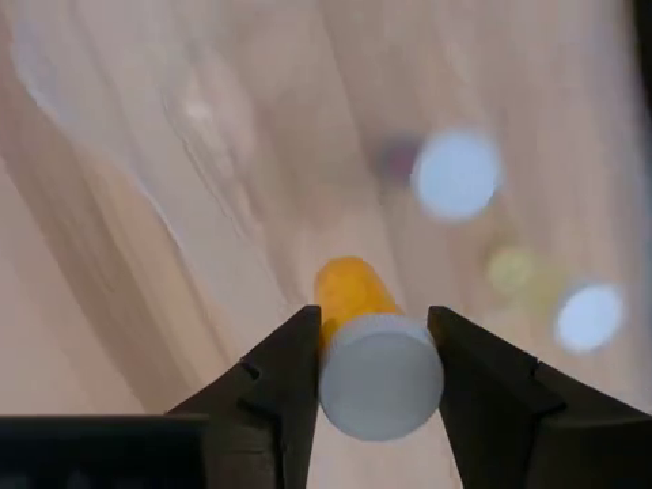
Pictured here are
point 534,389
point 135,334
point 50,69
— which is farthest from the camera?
point 135,334

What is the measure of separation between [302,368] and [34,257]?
175 millimetres

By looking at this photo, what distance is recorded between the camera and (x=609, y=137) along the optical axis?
0.21 metres

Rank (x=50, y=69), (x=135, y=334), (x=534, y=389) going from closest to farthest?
(x=534, y=389), (x=50, y=69), (x=135, y=334)

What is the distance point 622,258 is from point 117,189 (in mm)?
248

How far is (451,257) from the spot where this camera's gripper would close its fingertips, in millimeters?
117

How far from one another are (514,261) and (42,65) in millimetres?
225

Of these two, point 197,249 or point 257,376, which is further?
point 197,249

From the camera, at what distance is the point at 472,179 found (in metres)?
0.17

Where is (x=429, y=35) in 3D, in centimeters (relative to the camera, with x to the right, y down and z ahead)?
(4.4, -8.9, 18.6)

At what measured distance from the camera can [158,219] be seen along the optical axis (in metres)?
0.20

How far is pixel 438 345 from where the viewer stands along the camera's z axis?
0.308 ft

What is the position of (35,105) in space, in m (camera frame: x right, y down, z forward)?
(-0.117, -0.056, 0.180)

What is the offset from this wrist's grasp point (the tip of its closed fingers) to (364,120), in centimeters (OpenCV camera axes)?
(0.3, -7.4, 8.5)

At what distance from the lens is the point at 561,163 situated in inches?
8.14

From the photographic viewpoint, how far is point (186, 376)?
21.9cm

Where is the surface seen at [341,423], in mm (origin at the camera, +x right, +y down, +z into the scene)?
(3, 37, 90)

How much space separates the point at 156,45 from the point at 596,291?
0.21 metres

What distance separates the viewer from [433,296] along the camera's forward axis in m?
0.22

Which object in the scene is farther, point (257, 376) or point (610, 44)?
point (610, 44)

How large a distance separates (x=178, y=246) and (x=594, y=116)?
201 millimetres

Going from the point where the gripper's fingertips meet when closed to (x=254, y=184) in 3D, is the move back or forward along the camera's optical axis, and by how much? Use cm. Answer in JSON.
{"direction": "forward", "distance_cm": 8.8}

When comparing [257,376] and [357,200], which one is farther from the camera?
[357,200]

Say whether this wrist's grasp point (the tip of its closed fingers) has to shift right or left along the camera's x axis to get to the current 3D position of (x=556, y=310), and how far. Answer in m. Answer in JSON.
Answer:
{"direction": "right", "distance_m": 0.088}

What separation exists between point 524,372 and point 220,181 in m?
0.15

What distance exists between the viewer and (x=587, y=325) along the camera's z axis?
0.20 m

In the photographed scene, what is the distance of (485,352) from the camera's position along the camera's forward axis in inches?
3.07
